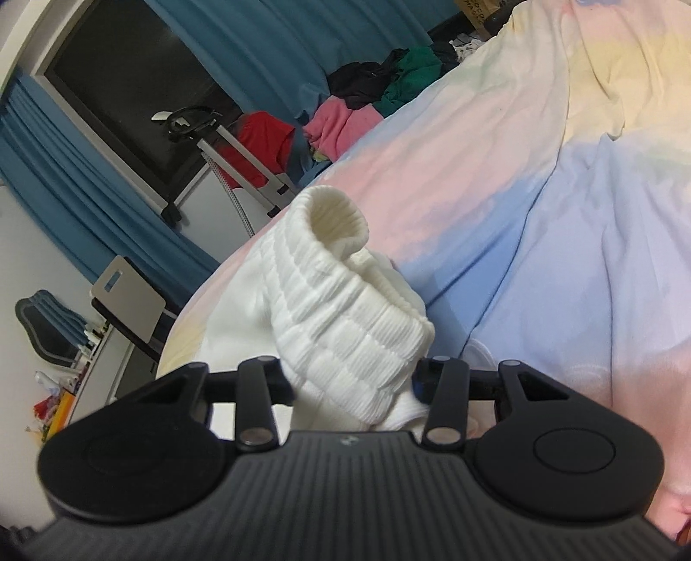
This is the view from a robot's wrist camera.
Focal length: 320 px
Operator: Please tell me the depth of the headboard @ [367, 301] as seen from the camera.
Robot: This image doesn't seem to have a headboard in it.
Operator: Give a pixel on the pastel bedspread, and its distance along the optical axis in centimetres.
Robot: [582, 215], 20.3 cm
